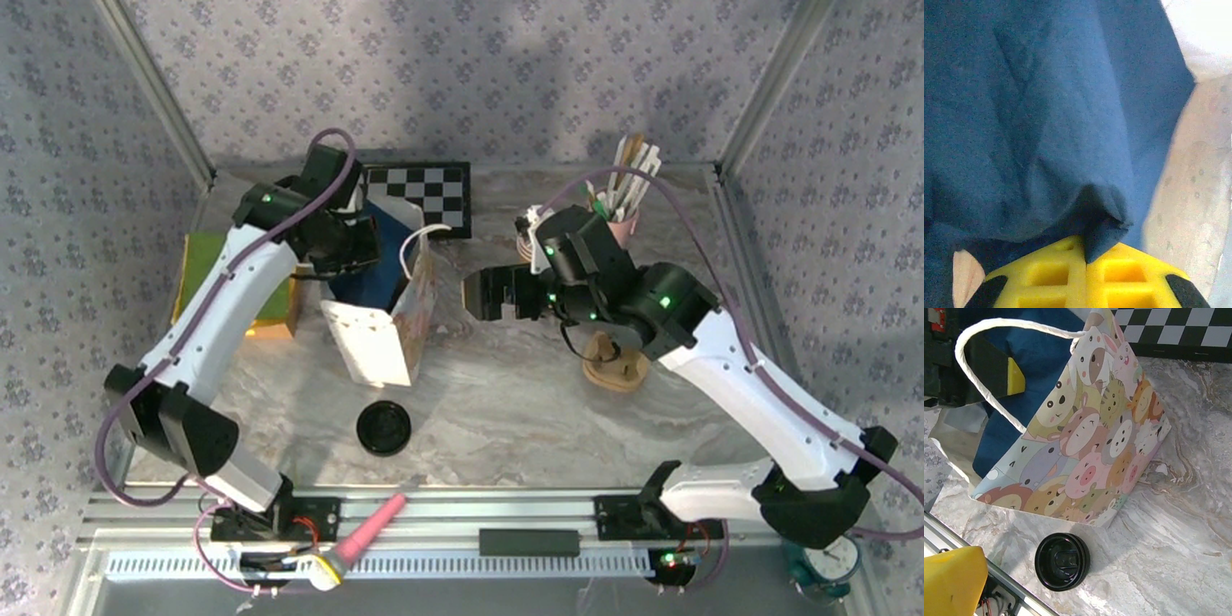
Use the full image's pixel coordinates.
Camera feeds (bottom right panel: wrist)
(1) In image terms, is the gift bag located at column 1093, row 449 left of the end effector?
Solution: Yep.
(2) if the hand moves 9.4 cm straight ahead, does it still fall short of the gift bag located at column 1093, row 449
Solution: Yep.
